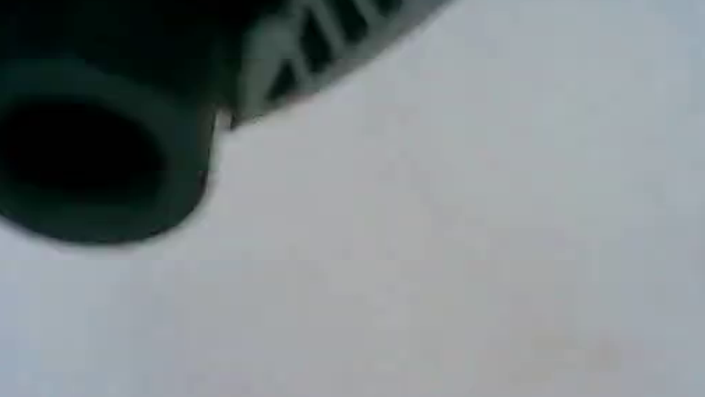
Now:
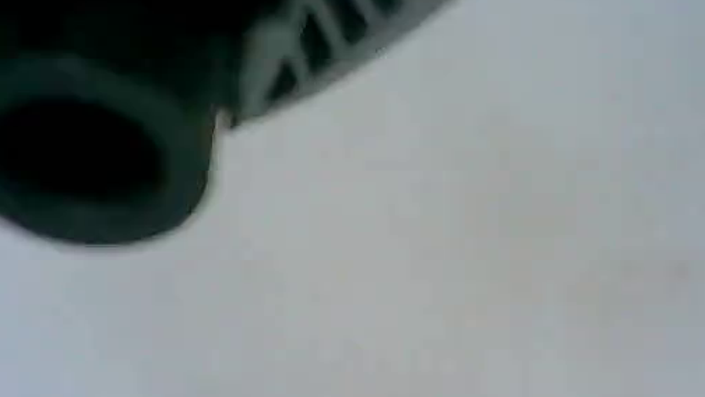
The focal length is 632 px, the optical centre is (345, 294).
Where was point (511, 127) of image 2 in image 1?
[570, 147]
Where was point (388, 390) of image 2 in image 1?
[413, 386]
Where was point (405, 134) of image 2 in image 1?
[464, 139]
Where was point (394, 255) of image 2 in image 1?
[436, 255]
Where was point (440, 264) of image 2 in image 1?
[481, 271]
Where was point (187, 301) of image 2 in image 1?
[222, 273]
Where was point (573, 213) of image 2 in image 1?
[618, 238]
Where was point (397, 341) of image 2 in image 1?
[427, 340]
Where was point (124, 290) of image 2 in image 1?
[159, 253]
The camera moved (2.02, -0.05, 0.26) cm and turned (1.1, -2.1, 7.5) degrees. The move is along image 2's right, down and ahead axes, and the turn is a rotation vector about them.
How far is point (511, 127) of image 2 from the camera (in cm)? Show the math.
Same point in image 1: (570, 147)
Lens distortion: small
With the camera's turn undone = (570, 147) rotated by (-1.1, 2.1, -7.5) degrees = (575, 128)
Disparity in x = 575 − 511 = 64 px
Pixels from centre = 575 − 345 = 230 px
Depth = (focal length × move right − pixels from centre × move ahead) / disparity = (632 × 2.02 − 230 × 0.26) / 64 = (1276.64 − 59.8) / 64 = 1216.84 / 64 = 19.0 cm
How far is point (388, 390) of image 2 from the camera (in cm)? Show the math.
Same point in image 1: (413, 386)
Lens distortion: small
With the camera's turn undone = (413, 386) rotated by (-1.1, 2.1, -7.5) degrees = (449, 388)
Disparity in x = 449 − 388 = 61 px
Pixels from centre = 449 − 345 = 104 px
Depth = (focal length × move right − pixels from centre × move ahead) / disparity = (632 × 2.02 − 104 × 0.26) / 61 = (1276.64 − 27.04) / 61 = 1249.6 / 61 = 20.5 cm
